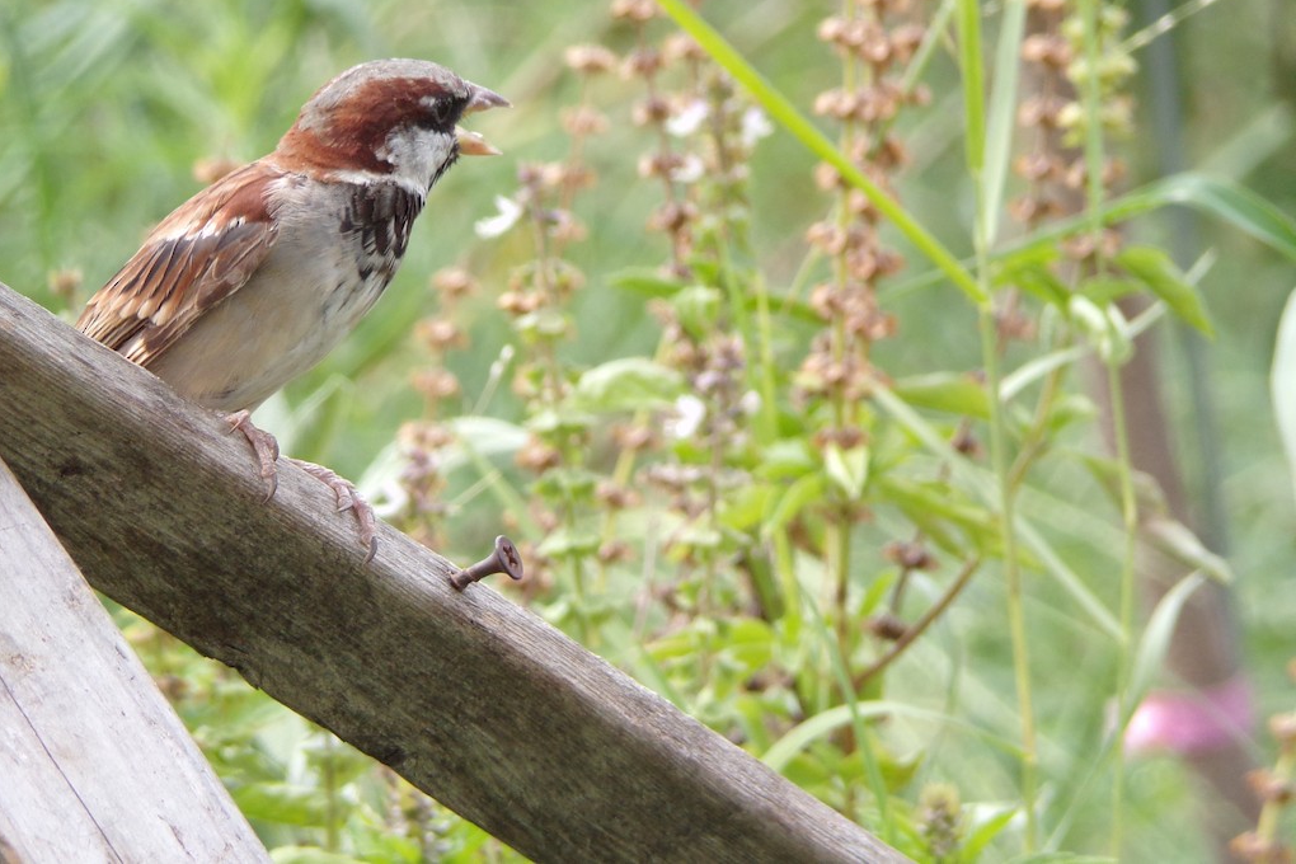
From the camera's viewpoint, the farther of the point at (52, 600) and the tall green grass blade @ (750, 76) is the tall green grass blade @ (750, 76).
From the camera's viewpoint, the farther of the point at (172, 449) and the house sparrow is the house sparrow.
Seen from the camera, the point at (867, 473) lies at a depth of 471 mm.
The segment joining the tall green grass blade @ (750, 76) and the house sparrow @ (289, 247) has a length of 92 mm.
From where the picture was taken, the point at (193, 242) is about 474 mm away.
